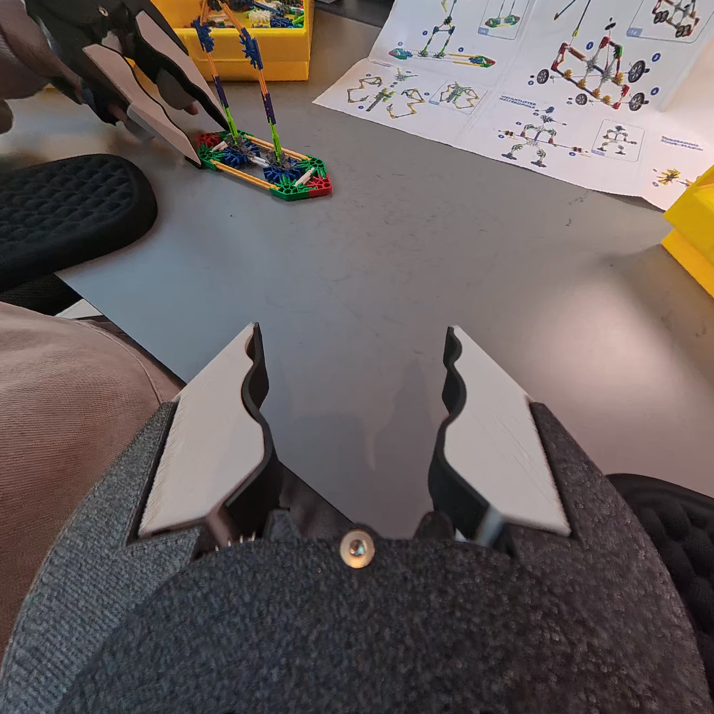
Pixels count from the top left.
Operator: Estimate the real-world distance between the spot at pixel column 356, row 708 and the spot at pixel column 660, row 131. Give it in centimetres. A rough figure will do. Just the number.
Robot: 55
Operator: I'm trying to tell which is farther from the camera, the spot at pixel column 291, row 15 or the spot at pixel column 72, row 513.
Robot: spot at pixel column 291, row 15
Operator: Compute the norm of the vector from the spot at pixel column 291, row 15 to the spot at pixel column 34, row 283. Give it in centimetres. A rough figure will do. Just the number.
Robot: 57
Operator: How far from the camera would you say the spot at pixel column 660, row 131 is? Give it in centimetres. A rough figure will do. Just the number.
Robot: 34
